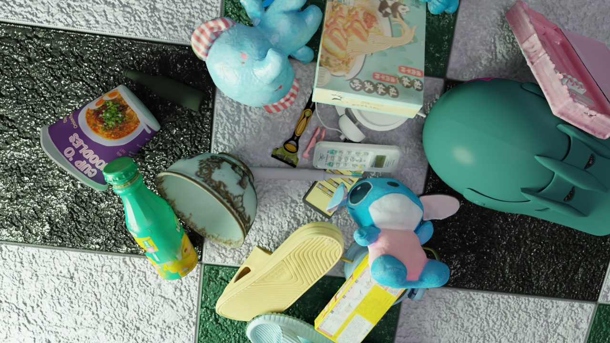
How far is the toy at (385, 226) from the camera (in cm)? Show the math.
Endpoints: (327, 207), (459, 207)
True span ≈ 19.8 cm
Span in the image = 459 - 327 = 132 px
Focal length ≈ 440 px
Distance = focal length · true span / span in the image = 440 · 19.8 / 132 = 66.0 cm
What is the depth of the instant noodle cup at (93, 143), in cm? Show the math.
Endpoints: (132, 92), (64, 169)
True span ≈ 14.8 cm
Span in the image = √((132 - 64)² + (169 - 92)²) = 103 px
Distance = focal length · true span / span in the image = 440 · 14.8 / 103 = 63.2 cm
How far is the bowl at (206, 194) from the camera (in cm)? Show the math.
Endpoints: (158, 192), (256, 192)
True span ≈ 14.8 cm
Span in the image = 256 - 158 = 98 px
Distance = focal length · true span / span in the image = 440 · 14.8 / 98 = 66.4 cm
